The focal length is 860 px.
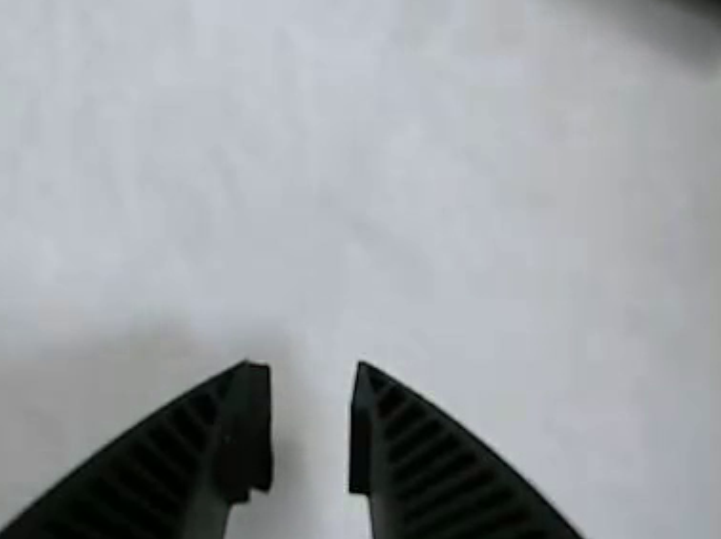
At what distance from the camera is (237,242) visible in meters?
0.143

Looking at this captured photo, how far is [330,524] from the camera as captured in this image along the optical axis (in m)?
0.135

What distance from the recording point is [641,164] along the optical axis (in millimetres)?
147

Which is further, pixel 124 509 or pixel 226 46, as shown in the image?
pixel 226 46

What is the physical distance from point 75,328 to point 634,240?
0.308ft

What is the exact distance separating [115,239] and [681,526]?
0.103 m

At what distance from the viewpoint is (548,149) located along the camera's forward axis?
14.7 cm

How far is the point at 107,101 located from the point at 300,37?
0.115ft

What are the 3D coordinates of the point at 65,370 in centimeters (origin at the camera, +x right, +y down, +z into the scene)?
(-4.8, 1.7, 13.9)

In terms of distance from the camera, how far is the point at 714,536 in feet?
0.463

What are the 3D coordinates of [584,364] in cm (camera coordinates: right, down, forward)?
(3.7, 1.6, 14.3)

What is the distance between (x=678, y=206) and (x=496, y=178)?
30 millimetres

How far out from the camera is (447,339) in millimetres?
143

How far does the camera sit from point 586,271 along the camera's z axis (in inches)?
5.71

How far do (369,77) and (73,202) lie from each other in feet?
0.179

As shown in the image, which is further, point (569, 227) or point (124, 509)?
point (569, 227)

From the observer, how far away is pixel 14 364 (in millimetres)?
139

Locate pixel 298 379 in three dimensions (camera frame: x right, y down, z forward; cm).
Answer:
(-1.0, 1.8, 14.0)

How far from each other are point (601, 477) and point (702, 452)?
0.017m

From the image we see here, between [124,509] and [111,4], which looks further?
[111,4]

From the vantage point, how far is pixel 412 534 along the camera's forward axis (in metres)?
0.096
